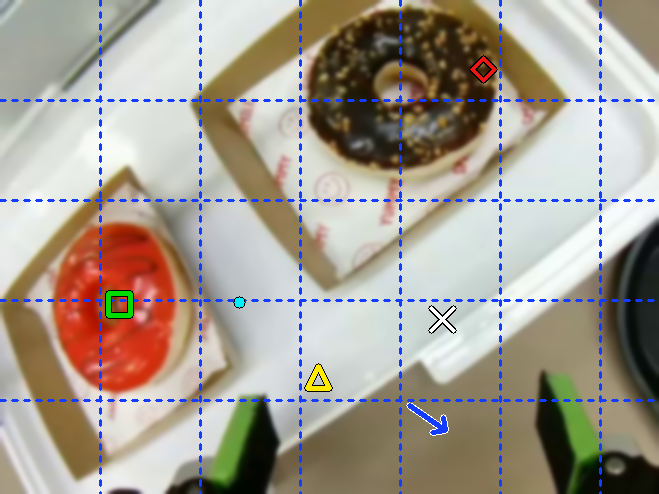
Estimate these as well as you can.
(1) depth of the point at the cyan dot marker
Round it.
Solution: 0.26 metres.
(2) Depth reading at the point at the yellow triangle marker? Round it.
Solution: 0.24 metres.
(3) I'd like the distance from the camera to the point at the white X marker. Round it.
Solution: 0.22 metres.
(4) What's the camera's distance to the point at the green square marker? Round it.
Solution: 0.26 metres.
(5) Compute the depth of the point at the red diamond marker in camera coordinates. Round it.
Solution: 0.21 metres.
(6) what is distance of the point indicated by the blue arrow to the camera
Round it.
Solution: 0.22 metres.
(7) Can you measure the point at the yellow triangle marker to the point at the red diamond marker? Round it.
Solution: 0.17 metres.
